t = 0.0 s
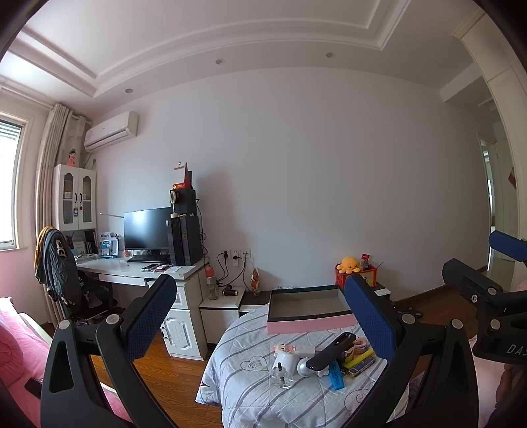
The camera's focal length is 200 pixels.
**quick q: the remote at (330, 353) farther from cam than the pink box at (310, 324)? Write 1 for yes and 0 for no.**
0

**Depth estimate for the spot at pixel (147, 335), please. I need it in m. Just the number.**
0.07

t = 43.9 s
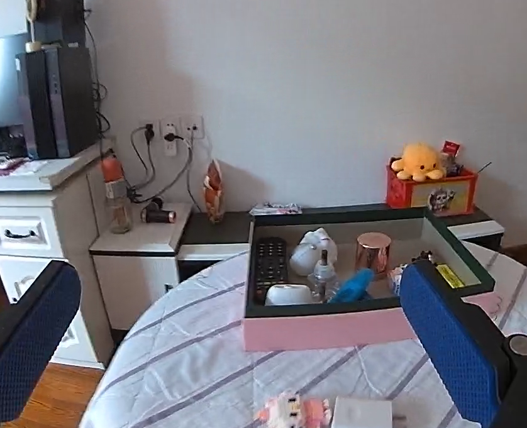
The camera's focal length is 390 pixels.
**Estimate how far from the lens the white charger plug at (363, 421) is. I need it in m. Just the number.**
0.28

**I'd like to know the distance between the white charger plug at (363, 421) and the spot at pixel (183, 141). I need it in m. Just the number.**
1.32

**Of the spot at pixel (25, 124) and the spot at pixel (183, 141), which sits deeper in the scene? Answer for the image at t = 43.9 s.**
spot at pixel (183, 141)

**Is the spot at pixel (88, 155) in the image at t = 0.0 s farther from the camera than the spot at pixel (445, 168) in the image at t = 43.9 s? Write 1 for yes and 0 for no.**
1

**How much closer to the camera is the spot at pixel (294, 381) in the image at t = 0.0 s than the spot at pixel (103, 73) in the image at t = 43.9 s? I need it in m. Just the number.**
1.03

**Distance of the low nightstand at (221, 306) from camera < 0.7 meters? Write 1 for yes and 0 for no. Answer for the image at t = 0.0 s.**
0

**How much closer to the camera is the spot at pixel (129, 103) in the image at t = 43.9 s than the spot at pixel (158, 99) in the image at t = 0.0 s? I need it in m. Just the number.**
0.40

